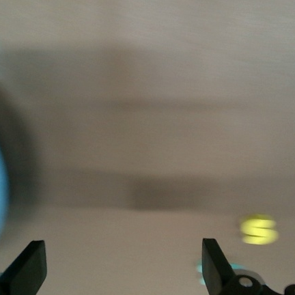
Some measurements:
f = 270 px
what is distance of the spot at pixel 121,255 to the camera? Its depth is about 0.241 meters.
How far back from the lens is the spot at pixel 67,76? The spot at pixel 67,76 sits about 0.187 meters away.
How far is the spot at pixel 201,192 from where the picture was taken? Estimated at 0.215 meters.
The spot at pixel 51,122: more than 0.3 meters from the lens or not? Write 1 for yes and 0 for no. 0
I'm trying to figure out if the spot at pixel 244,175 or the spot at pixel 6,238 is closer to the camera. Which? The spot at pixel 244,175 sits closer.
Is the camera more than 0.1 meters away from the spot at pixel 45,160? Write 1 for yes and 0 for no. 1
